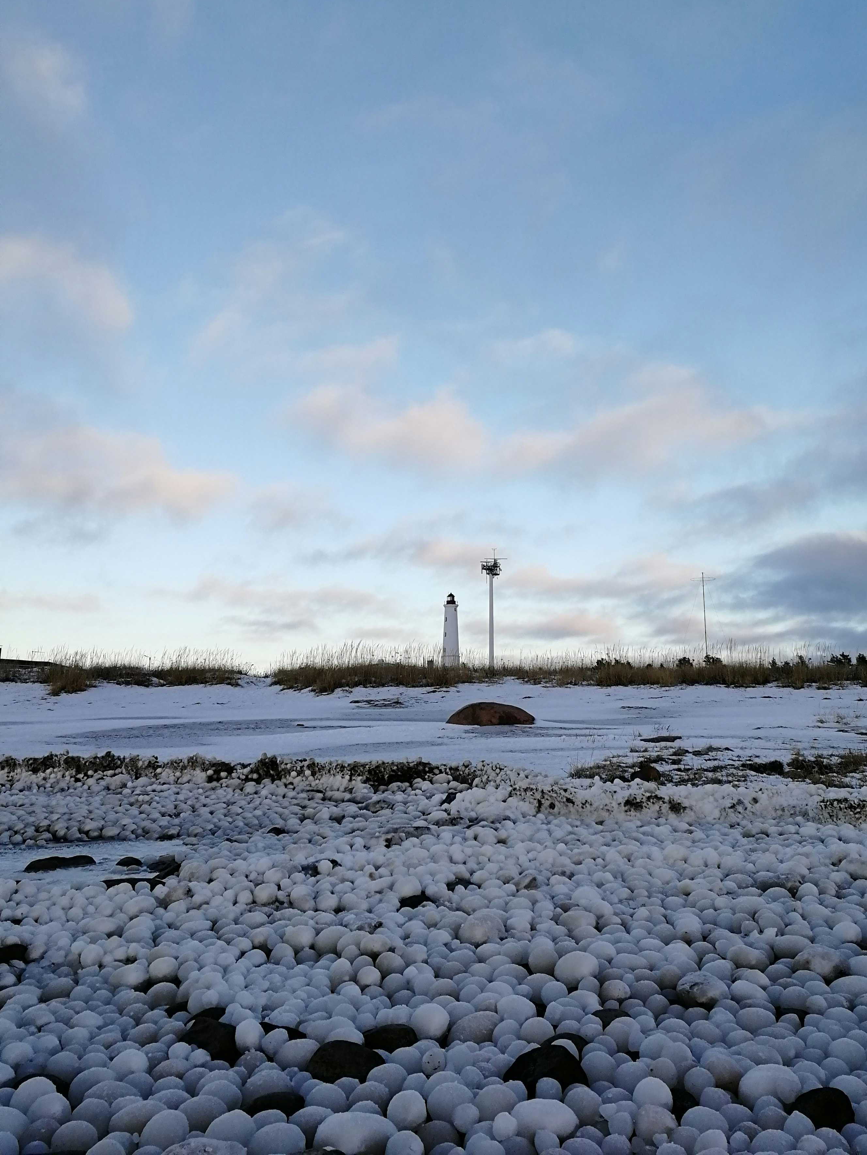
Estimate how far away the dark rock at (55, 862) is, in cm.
370.1
